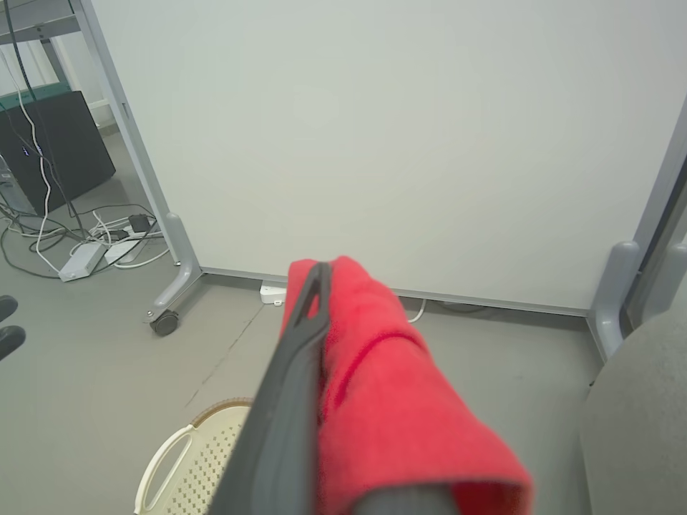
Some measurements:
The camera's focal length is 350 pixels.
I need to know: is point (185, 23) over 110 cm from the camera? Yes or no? no
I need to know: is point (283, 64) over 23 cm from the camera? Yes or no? yes
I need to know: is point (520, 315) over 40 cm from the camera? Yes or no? yes
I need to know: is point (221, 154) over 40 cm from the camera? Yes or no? yes
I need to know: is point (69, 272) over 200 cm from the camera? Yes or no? no
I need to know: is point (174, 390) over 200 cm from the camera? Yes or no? no
